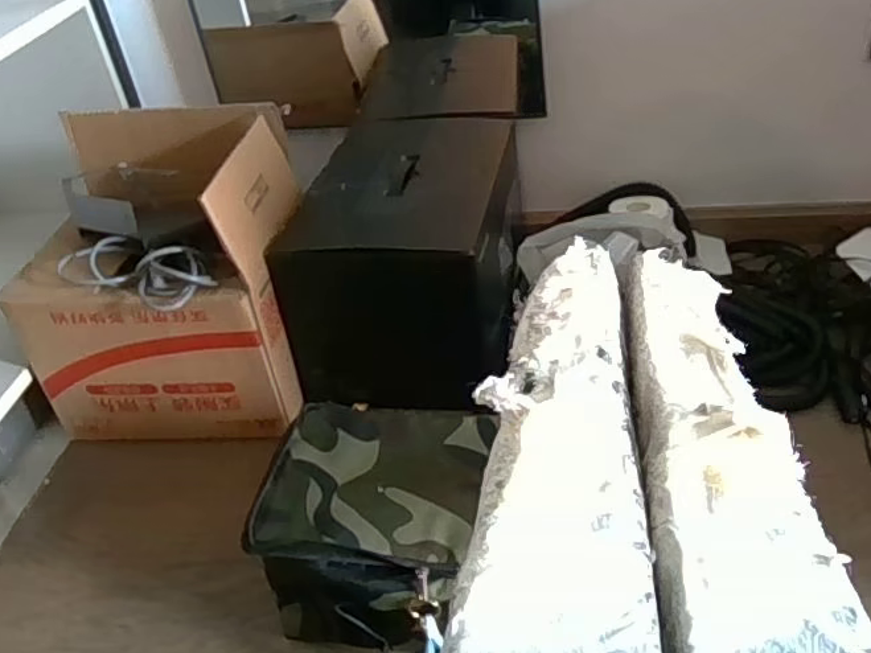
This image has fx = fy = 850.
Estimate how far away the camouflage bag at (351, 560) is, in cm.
84.3
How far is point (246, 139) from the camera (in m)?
1.050
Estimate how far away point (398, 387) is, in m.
1.137
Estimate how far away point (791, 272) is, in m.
1.341
